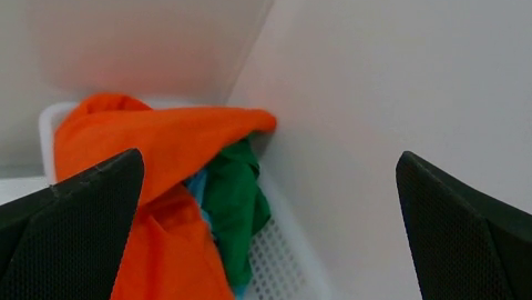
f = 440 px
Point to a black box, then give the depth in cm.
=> No black box visible.
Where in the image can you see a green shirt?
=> (239, 202)
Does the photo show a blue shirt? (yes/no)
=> Yes.
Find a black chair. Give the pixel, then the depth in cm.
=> Not visible.
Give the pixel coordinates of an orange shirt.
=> (164, 147)
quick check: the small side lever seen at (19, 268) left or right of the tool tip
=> Not in the image.
